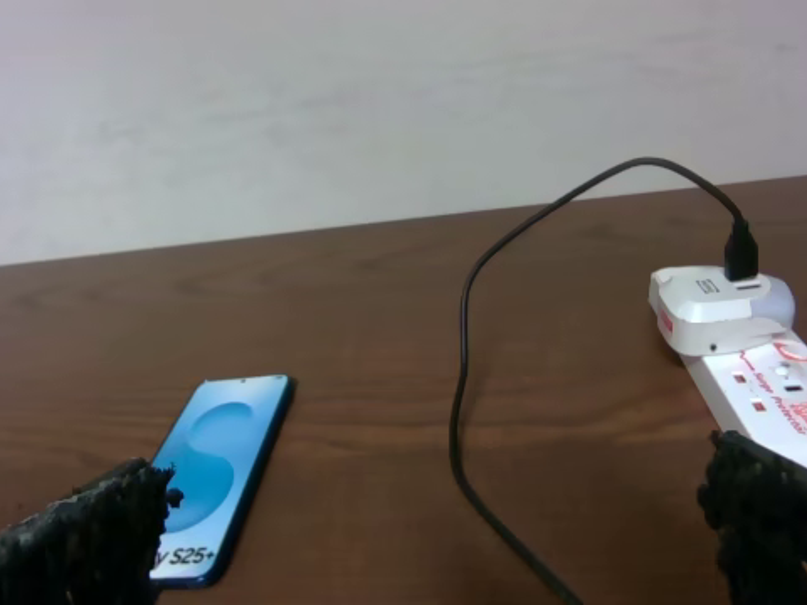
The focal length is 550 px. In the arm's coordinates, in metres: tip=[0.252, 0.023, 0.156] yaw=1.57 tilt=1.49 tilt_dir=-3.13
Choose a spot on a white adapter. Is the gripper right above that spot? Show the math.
White adapter: at (779, 400)
Going straight down, the gripper lands: below the picture
Offset right in the picture ≈ 0.169 m
Offset up in the picture ≈ 0.156 m
Picture right, in the arm's axes = (cos(yaw), sin(yaw)) = (cos(1.57), sin(1.57)) = (0.001, 1.000)
Picture up, in the arm's axes = (-sin(yaw), cos(yaw)) = (-1.000, 0.001)
Move = offset right × picture right + offset up × picture up = 0.169 × (0.001, 1.000) + 0.156 × (-1.000, 0.001) = (-0.156, 0.169) m
Goal = tip + move = (0.252, 0.023) + (-0.156, 0.169) = (0.096, 0.192) m
Length of the move = √((-0.156)² + 0.169²) = 0.230 m
Lined up (within 0.02 m)? 0.230 ≥ 0.02, so no
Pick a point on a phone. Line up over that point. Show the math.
Phone: at (222, 437)
Going straight down, the gripper lands: below the picture
Offset right in the picture ≈ -0.149 m
Offset up in the picture ≈ 0.194 m
Picture right, in the arm's axes = (cos(yaw), sin(yaw)) = (cos(1.57), sin(1.57)) = (0.001, 1.000)
Picture up, in the arm's axes = (-sin(yaw), cos(yaw)) = (-1.000, 0.001)
Move = offset right × picture right + offset up × picture up = -0.149 × (0.001, 1.000) + 0.194 × (-1.000, 0.001) = (-0.194, -0.149) m
Goal = tip + move = (0.252, 0.023) + (-0.194, -0.149) = (0.058, -0.126) m
Length of the move = √((-0.194)² + (-0.149)²) = 0.245 m
Lined up to begin with (within 0.02 m)? 0.245 ≥ 0.02, so no
